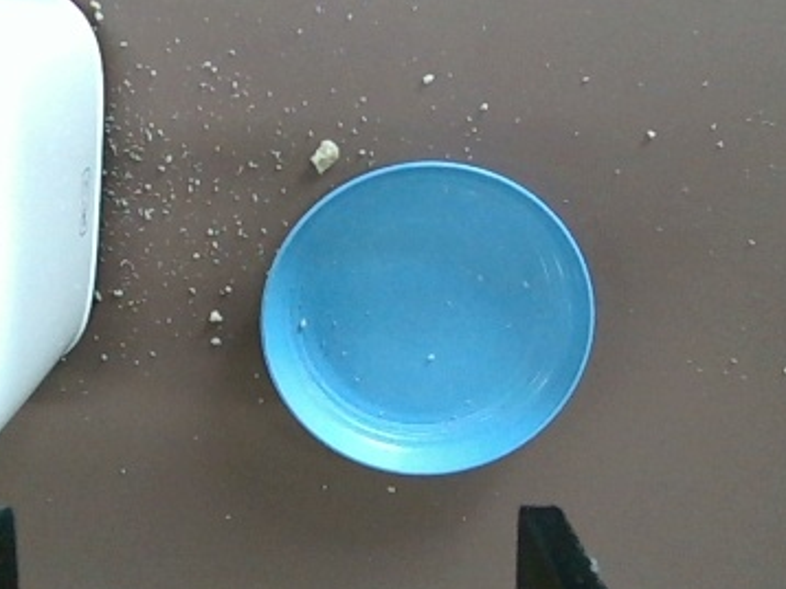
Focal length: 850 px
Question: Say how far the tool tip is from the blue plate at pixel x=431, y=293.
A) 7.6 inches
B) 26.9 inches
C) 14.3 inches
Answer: C

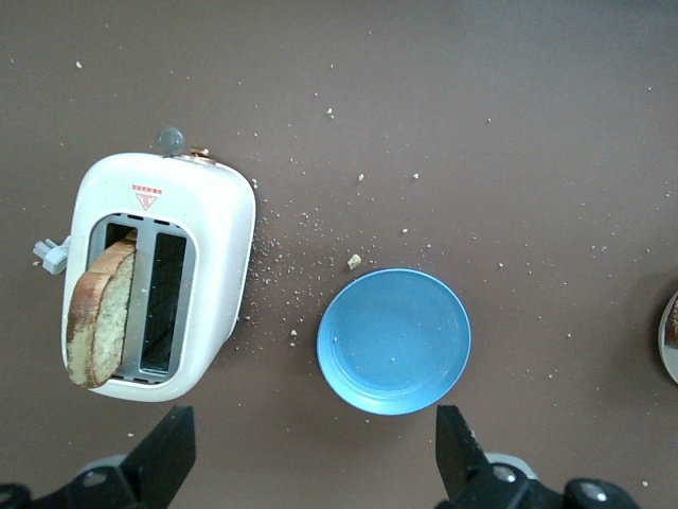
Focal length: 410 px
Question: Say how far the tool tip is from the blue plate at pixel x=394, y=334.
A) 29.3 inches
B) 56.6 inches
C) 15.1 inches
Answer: C

